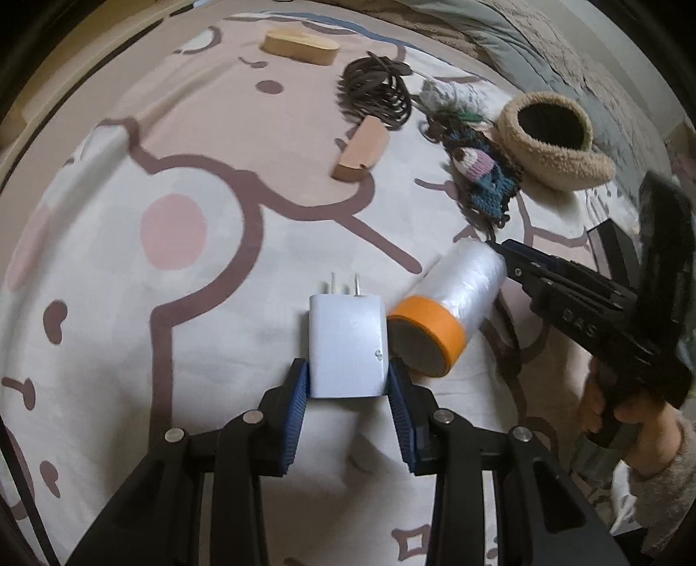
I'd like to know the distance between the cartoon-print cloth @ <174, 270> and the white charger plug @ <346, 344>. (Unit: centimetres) 9.4
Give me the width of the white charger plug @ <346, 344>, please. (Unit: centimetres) 3.4
